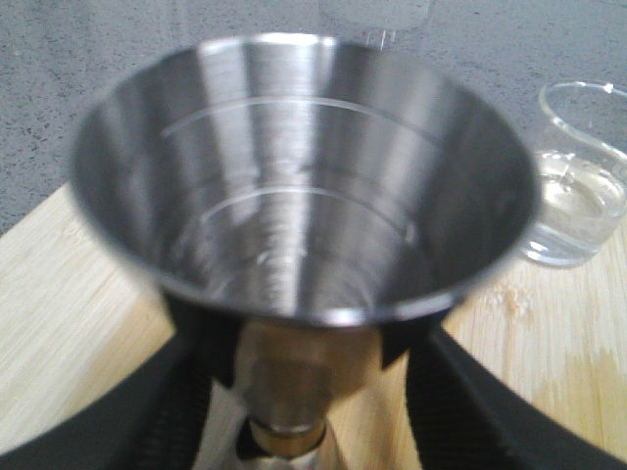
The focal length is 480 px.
Based on this photo, what's the distance between the surface at 503,392 and the surface at 260,153? I need it in inches. roughly 2.3 in
Give the range difference of the surface at 56,270 relative to the surface at 503,392. I need it in inches. That's about 3.6 in.
Give the depth of the surface at 534,310 relative to the camera. I need it in inches. 7.2 in, roughly.
Compute the depth difference, the surface at 133,34 minus the surface at 55,414. I need it in inches. 8.7 in farther.
If you stretched a string from the surface at 56,270 straight to the surface at 358,189, how long would it be? I need it in inches. Somewhere around 5.5 in.
How far would I have to move to get from the surface at 133,34 to the surface at 55,414 in a straight line? I need it in inches. Looks like 11.7 in.
What's the range from the camera to the surface at 260,153? I need it in inches. That's 2.8 in.
